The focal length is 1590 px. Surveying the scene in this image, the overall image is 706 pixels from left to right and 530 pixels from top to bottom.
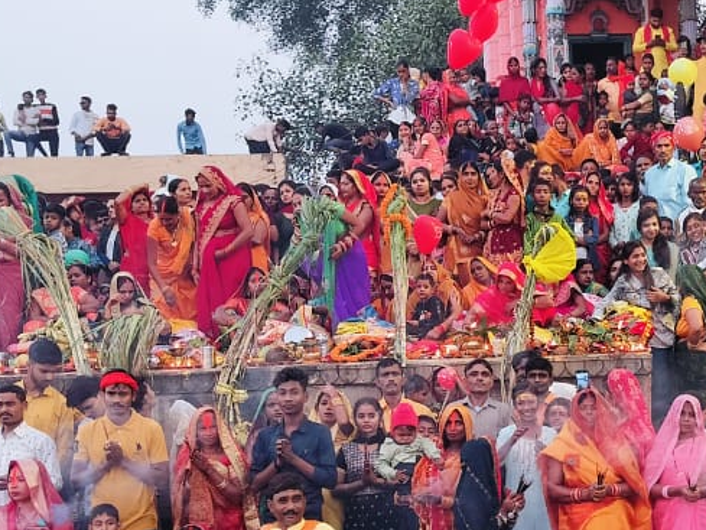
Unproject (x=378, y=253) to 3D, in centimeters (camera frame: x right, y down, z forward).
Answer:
(20, -9, 1211)

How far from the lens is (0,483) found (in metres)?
8.36

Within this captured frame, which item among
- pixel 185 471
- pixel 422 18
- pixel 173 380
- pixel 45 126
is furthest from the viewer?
pixel 422 18

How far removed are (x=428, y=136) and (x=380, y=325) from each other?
18.7 feet

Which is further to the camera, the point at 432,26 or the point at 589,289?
the point at 432,26

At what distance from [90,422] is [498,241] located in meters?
4.28

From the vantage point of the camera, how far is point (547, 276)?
34.3 feet

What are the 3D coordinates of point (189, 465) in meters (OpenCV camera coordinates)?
(-0.83, 1.02, 8.22)

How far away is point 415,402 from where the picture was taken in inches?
351

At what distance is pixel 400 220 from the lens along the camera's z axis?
34.7 feet

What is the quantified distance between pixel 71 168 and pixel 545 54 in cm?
726

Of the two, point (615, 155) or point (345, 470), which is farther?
point (615, 155)

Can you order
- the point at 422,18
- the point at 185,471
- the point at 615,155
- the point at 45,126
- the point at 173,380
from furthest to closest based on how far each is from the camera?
the point at 422,18
the point at 45,126
the point at 615,155
the point at 173,380
the point at 185,471

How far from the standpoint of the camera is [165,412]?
31.9 ft

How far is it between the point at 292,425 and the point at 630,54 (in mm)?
14080

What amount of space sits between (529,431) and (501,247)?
342 centimetres

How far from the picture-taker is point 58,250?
10.1m

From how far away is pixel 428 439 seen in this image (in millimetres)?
8676

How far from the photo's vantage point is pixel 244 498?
825 centimetres

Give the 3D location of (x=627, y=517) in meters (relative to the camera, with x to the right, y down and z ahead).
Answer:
(1.47, 1.35, 8.41)

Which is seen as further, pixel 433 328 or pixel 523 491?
pixel 433 328

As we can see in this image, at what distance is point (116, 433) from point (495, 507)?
6.79 feet

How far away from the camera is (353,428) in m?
8.92
